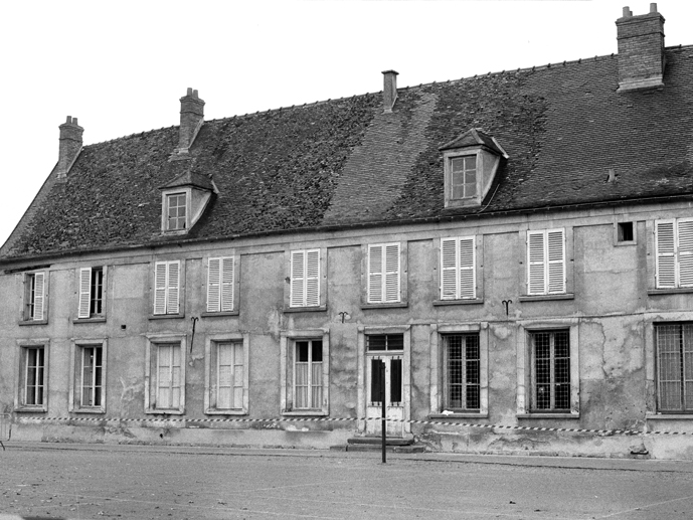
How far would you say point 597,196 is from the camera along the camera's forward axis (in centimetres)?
2413

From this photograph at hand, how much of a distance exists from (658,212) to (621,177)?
137cm

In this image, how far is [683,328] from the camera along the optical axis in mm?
23213

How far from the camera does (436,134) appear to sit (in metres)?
28.7

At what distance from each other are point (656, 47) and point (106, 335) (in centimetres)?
1681

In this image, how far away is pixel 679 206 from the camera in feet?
76.4

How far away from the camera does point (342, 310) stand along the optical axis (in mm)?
27391

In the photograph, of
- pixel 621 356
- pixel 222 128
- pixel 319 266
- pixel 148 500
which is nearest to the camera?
pixel 148 500

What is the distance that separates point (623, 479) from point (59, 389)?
19645 millimetres

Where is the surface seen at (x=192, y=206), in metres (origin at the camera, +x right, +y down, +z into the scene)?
(-4.30, -1.49, 30.81)

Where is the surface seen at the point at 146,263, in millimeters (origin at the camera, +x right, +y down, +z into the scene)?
(-5643, 85, 31117)

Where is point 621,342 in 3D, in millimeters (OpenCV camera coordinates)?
(5868, 1763, 23602)

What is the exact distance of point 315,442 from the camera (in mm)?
27280

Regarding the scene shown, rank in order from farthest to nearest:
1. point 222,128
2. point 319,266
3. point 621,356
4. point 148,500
point 222,128, point 319,266, point 621,356, point 148,500

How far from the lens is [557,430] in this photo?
949 inches

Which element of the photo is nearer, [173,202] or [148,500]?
[148,500]

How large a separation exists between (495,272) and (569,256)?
184 cm

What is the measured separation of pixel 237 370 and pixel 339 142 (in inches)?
270

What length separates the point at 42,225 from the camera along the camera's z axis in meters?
34.8

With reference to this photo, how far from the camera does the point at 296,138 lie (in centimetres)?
3165

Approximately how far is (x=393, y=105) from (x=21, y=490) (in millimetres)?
18503

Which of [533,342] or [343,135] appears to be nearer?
[533,342]

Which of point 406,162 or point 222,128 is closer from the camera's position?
point 406,162
